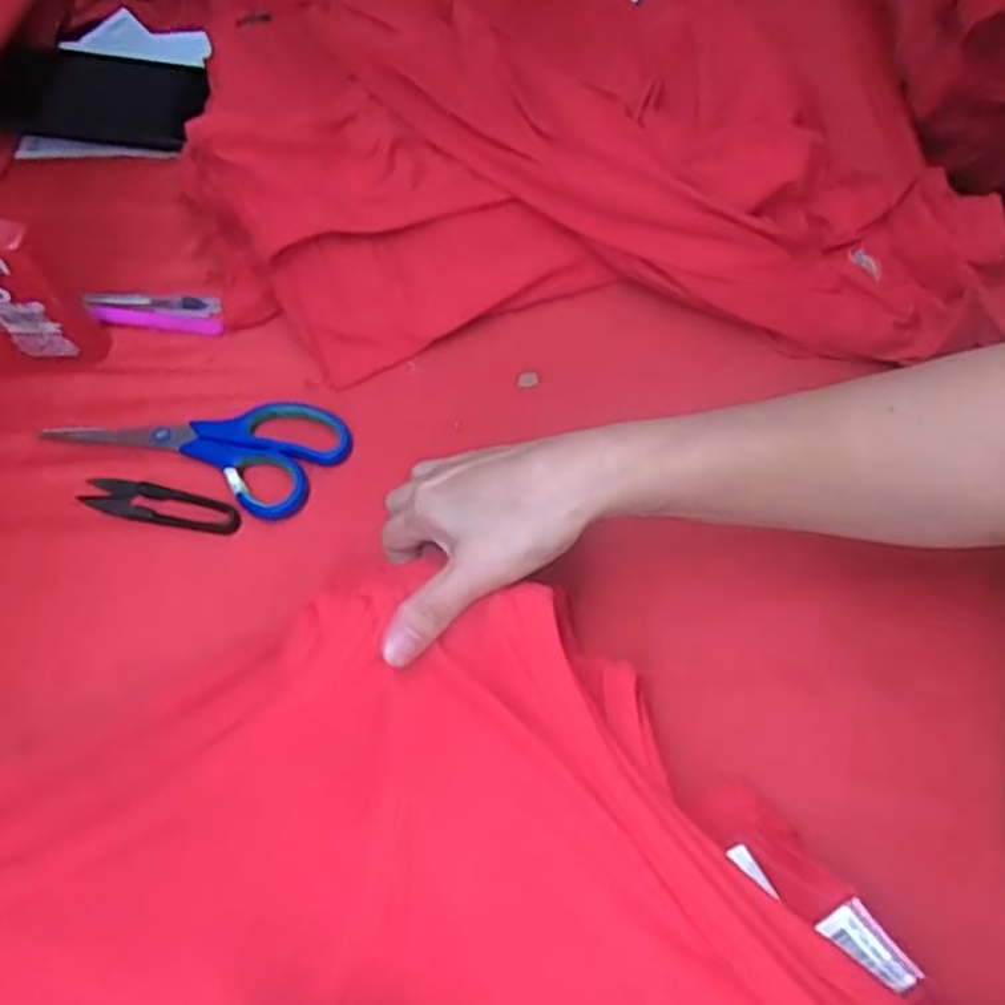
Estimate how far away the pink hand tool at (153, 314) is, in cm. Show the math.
Edge pixels: (87, 307), (223, 317)
Actual size across the view ≈ 8.7 cm
Apparent size = √((223 - 87)² + (317 - 307)²) = 136 px
Focal length ≈ 830 px
Distance = focal length · actual size / apparent size = 830 · 8.7 / 136 = 53.1 cm
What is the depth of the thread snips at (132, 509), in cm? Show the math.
Edge pixels: (80, 495), (241, 524)
Actual size across the view ≈ 9.2 cm
Apparent size = √((241 - 80)² + (524 - 495)²) = 164 px
Distance = focal length · actual size / apparent size = 830 · 9.2 / 164 = 46.6 cm
